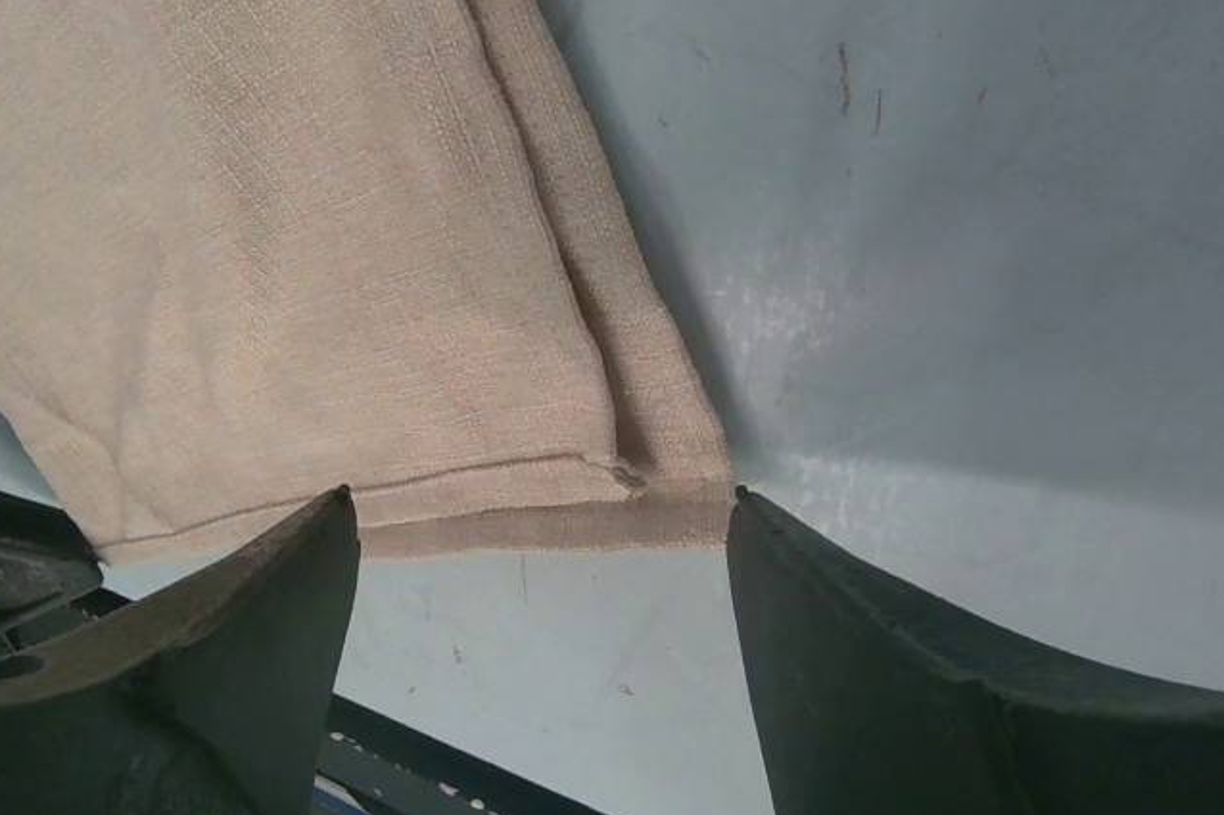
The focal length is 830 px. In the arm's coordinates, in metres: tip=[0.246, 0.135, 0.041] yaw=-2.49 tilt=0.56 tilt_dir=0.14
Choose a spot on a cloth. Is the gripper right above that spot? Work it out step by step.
Cloth: at (211, 179)
Spot straight below the gripper: (595, 437)
Offset right in the image ≈ -0.099 m
Offset up in the image ≈ 0.034 m
Image right, in the arm's axes = (cos(yaw), sin(yaw)) = (cos(-2.49), sin(-2.49)) = (-0.795, -0.606)
Image up, in the arm's axes = (-sin(yaw), cos(yaw)) = (0.606, -0.795)
Move = offset right × image right + offset up × image up = -0.099 × (-0.795, -0.606) + 0.034 × (0.606, -0.795) = (0.099, 0.033) m
New position = tip + move = (0.246, 0.135) + (0.099, 0.033) = (0.345, 0.168) m
Length of the move = √(0.099² + 0.033²) = 0.104 m
Lined up (within 0.02 m)? 0.104 ≥ 0.02, so no
